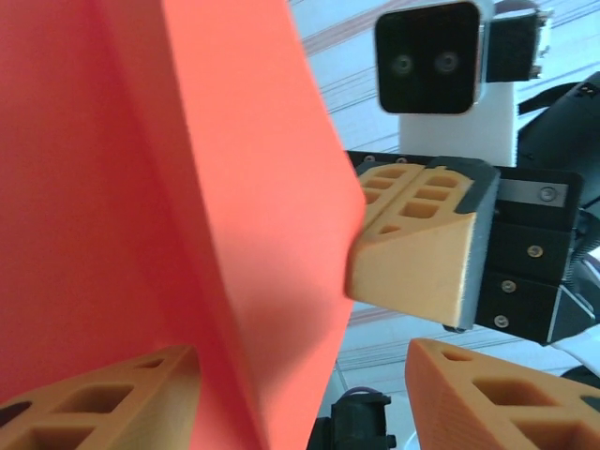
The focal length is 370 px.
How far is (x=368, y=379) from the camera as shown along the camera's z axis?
0.80 metres

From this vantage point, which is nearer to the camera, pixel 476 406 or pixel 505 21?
pixel 476 406

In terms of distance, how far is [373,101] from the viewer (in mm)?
632

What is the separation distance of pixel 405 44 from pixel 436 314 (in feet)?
0.36

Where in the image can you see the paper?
[170, 207]

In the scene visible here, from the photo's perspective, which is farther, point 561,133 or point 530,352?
point 530,352

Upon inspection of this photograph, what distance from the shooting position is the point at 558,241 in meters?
0.14

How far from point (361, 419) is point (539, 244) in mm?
370

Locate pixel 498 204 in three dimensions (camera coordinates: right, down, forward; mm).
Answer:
(86, -8, 154)

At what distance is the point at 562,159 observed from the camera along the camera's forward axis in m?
0.19

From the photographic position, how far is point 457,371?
0.07 metres

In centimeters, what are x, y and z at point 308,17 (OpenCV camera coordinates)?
(2.1, -34.8, 61.5)

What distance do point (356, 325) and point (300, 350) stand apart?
2.327ft

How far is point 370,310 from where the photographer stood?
2.484ft

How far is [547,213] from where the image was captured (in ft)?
0.48

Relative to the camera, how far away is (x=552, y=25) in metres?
0.51

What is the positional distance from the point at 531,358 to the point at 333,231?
2.476ft

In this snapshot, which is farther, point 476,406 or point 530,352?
point 530,352
